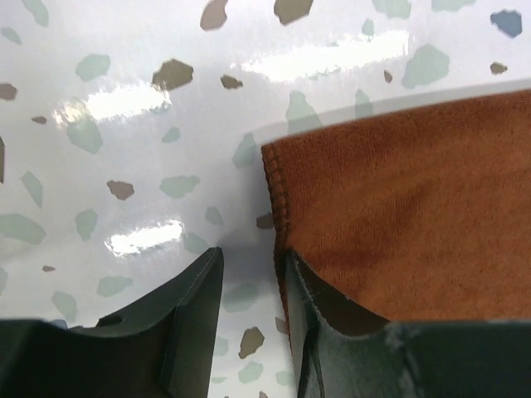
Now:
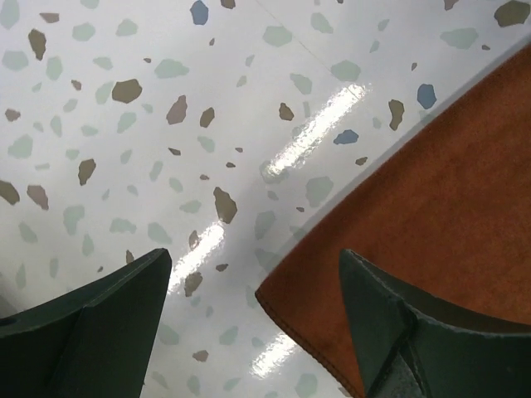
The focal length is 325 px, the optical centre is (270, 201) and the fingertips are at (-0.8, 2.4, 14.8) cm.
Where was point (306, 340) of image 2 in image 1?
[294, 247]
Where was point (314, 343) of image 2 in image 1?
[304, 253]
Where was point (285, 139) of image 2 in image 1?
out of view
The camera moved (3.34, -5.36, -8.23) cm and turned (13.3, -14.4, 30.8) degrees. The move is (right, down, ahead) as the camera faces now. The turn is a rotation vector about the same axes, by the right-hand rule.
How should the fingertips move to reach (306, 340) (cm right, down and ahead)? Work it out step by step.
Match in image 1: (294, 247)
Lens distortion: small
Without the rotation = (294, 247) rotated by (-13.3, 14.4, -30.8) degrees = (424, 285)
Disparity in x = 424 - 306 = 118 px
Pixels from centre = 424 - 270 = 154 px
Depth = (focal length · move right - pixels from centre · move ahead) / disparity = (325 · 3.34 - 154 · (-8.23)) / 118 = (1085.5 - (-1267.42)) / 118 = 2352.92 / 118 = 19.9 cm
Right of the camera = (x - centre x) · depth / focal length = (306 - 270) · 19.9 / 325 = 2.2 cm
Down from the camera = (y - centre y) · depth / focal length = (340 - 201) · 19.9 / 325 = 8.5 cm
Offset = (right, down, depth) - fingertips = (2.2, 8.5, 19.9) - (-0.8, 2.4, 14.8) = (3.0, 6.1, 5.1) cm
Between the fingers? no
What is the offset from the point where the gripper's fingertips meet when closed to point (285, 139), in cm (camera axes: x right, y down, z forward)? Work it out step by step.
Match in image 1: out of view, so can't triangulate
Depth ≈ 21.2 cm
Right of the camera = (x - centre x) · depth / focal length = (285 - 270) · 21.2 / 325 = 1.0 cm
Down from the camera = (y - centre y) · depth / focal length = (139 - 201) · 21.2 / 325 = -4.0 cm
Offset = (right, down, depth) - fingertips = (1.0, -4.0, 21.2) - (-0.8, 2.4, 14.8) = (1.8, -6.4, 6.4) cm
Between the fingers? no
